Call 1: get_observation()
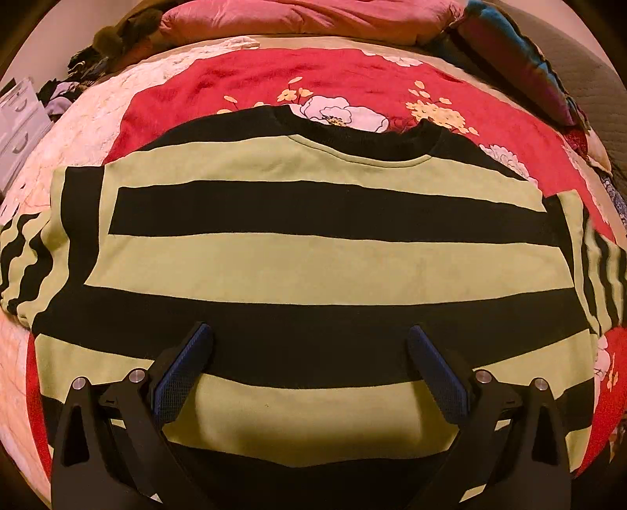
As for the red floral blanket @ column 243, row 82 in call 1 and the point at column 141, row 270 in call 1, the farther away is the red floral blanket @ column 243, row 82 in call 1.
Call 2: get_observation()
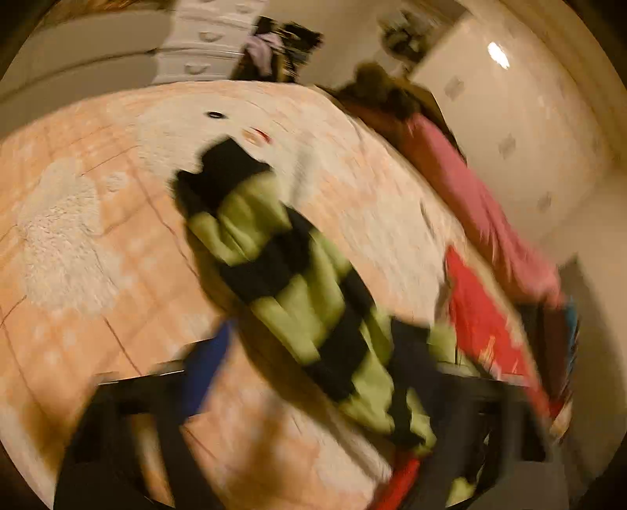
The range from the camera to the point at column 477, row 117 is 1670 mm.
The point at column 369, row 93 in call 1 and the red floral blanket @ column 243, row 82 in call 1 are 151 mm apart.
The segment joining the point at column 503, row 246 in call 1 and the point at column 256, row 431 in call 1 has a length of 194 mm.
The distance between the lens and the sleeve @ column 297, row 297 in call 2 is 168 mm.
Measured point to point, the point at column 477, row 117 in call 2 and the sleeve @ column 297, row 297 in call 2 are 2676 mm apart.
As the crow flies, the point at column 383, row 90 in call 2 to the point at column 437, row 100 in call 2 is 1823 mm.
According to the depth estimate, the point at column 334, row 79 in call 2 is 2523 mm from the camera.
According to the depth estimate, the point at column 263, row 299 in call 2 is 150 mm from the camera.
